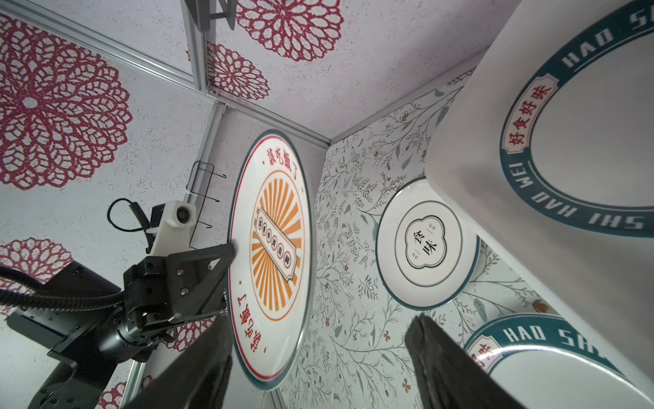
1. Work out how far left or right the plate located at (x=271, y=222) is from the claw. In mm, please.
Roughly 48 mm to the left for the plate located at (x=271, y=222).
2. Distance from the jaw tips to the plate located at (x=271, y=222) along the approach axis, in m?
Around 0.109 m to go.
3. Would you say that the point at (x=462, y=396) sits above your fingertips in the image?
No.
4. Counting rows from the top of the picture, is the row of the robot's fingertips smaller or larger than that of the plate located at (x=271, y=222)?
The row number is larger for the robot's fingertips.
